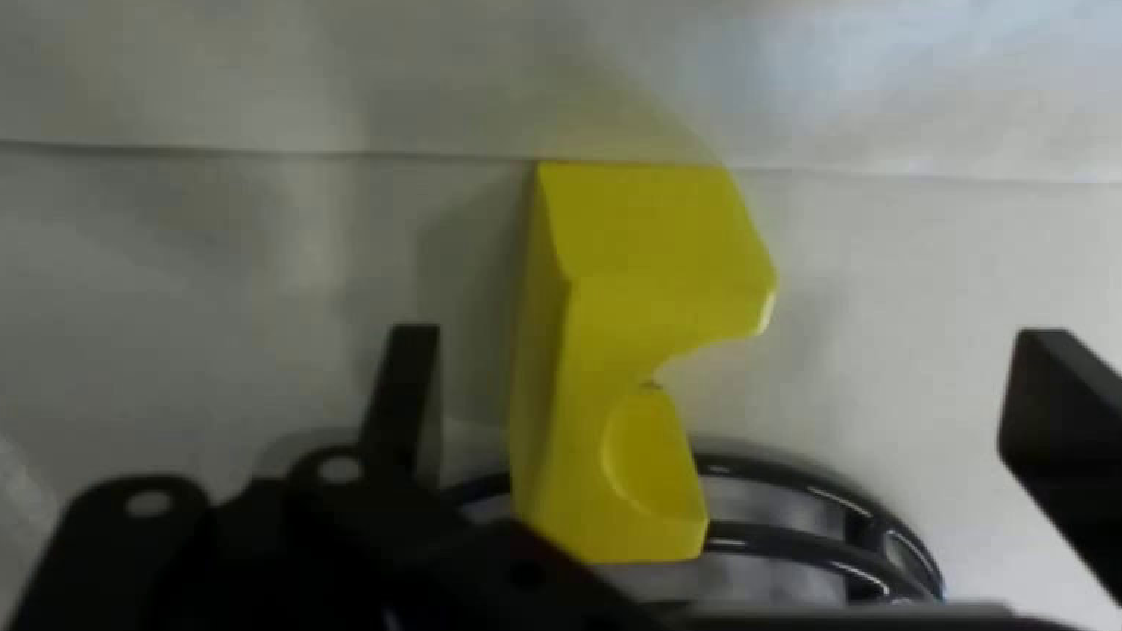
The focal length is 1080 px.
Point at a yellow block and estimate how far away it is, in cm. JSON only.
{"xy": [650, 281], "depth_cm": 14.6}
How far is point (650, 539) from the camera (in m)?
0.17
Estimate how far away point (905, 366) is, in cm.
20.0
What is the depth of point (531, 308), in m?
0.16
